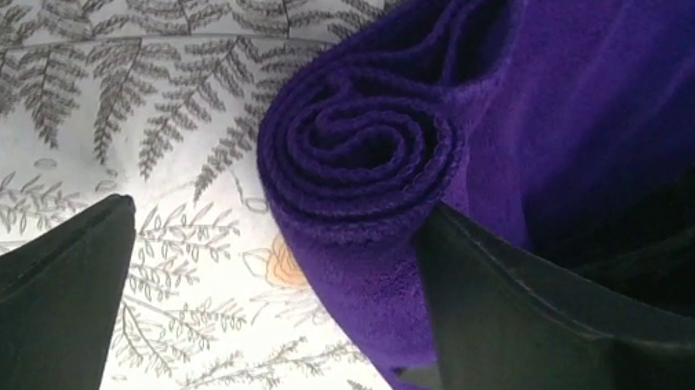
With the gripper as reference, the purple towel at pixel <603, 57> sits to the right.
Seen from the camera, the purple towel at pixel <603, 57> lies at a depth of 17 centimeters.
